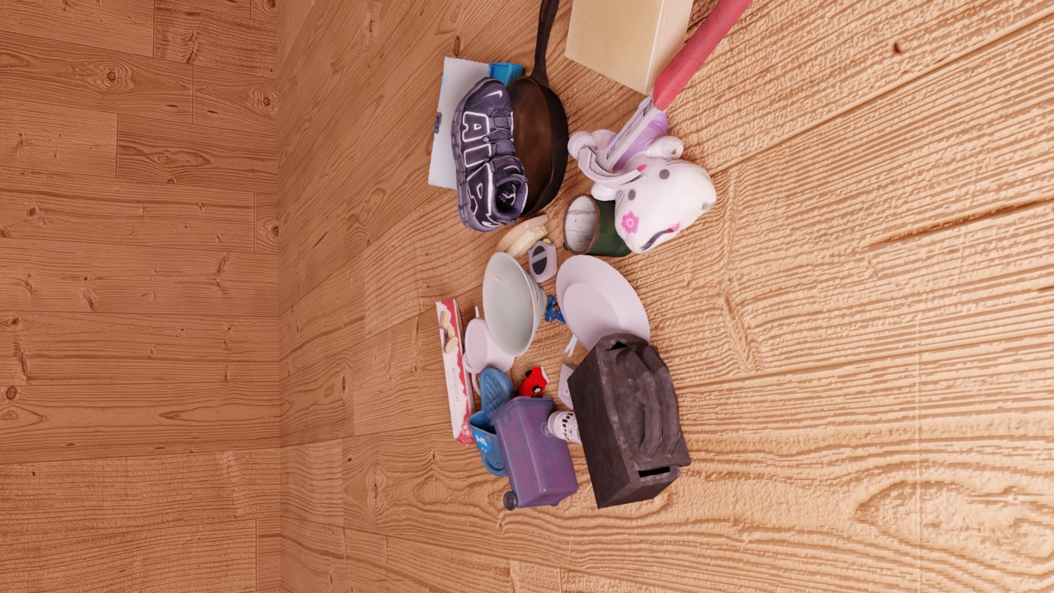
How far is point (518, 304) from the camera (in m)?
1.206
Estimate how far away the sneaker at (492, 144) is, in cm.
120.9
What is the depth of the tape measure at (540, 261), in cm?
124.5
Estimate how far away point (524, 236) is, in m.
1.255
